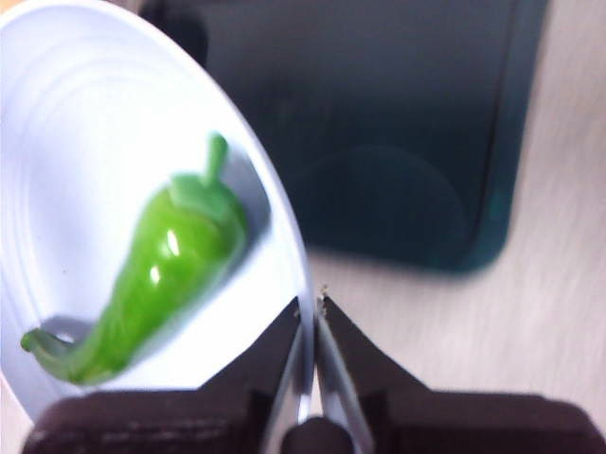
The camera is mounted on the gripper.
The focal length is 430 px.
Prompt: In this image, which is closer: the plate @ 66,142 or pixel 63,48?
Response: pixel 63,48

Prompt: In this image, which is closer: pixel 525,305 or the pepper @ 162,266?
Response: the pepper @ 162,266

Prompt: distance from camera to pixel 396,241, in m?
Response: approx. 0.225m

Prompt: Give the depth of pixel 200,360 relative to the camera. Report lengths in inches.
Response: approx. 6.7in

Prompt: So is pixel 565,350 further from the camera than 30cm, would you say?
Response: nope

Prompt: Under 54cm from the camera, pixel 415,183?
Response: yep

